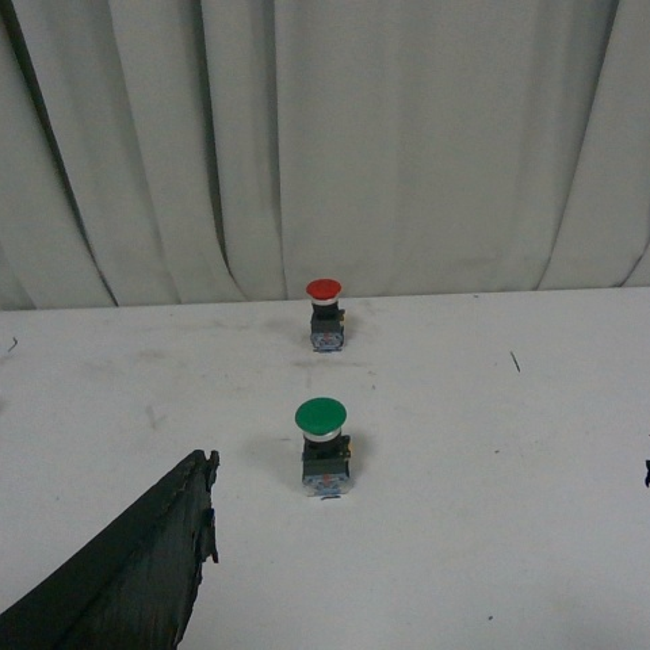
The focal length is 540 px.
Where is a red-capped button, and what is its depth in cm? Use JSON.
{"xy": [322, 290], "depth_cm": 57.2}
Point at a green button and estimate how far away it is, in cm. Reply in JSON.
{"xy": [320, 416], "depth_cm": 40.1}
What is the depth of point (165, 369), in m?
0.591
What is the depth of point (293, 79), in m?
0.543
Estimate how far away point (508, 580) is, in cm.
36.4
